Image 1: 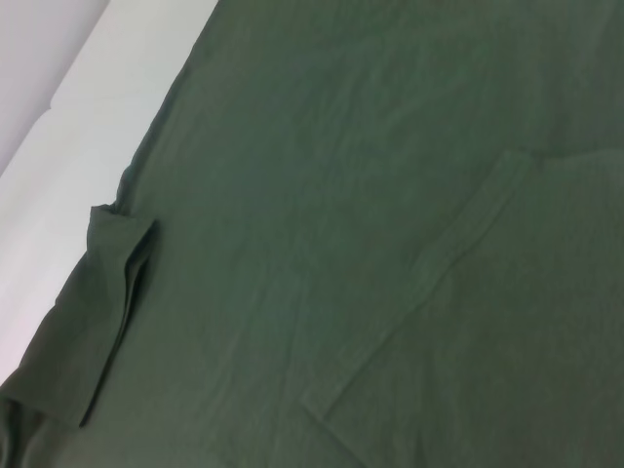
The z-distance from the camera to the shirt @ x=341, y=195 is 40.0 cm.
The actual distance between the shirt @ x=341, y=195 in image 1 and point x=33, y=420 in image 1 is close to 30.7 cm.
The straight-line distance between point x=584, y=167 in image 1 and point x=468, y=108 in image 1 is 9.1 cm.
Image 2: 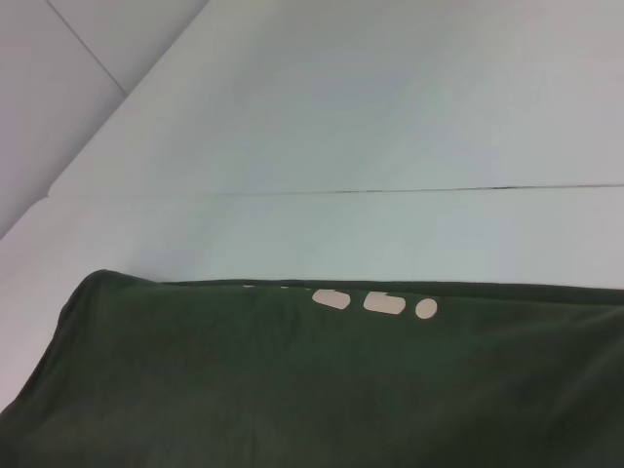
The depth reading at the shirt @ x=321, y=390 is 33.9 cm.
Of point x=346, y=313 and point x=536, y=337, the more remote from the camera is point x=346, y=313.
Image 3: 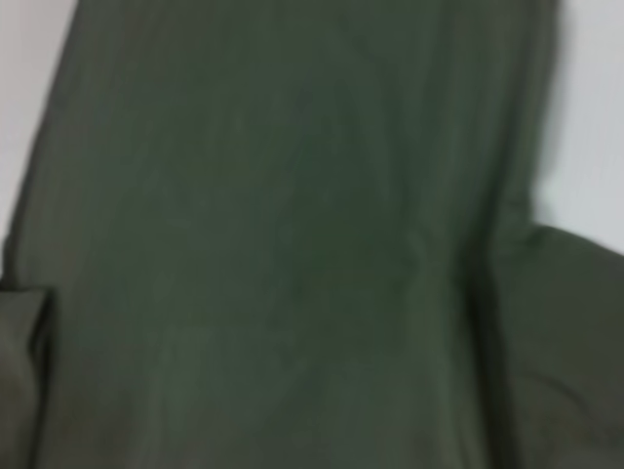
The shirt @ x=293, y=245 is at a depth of 39.8 cm.
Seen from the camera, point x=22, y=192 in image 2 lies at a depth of 88.7 cm.
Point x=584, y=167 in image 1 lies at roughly 30.3 cm from the camera.
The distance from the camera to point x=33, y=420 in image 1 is 47.4 cm.
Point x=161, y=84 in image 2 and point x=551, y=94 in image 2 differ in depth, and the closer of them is point x=551, y=94 in image 2.
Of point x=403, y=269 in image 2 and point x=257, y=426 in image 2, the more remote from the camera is point x=403, y=269 in image 2.
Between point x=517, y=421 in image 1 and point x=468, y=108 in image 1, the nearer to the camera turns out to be point x=517, y=421 in image 1.
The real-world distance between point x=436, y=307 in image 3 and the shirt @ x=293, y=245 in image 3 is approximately 11.1 cm.
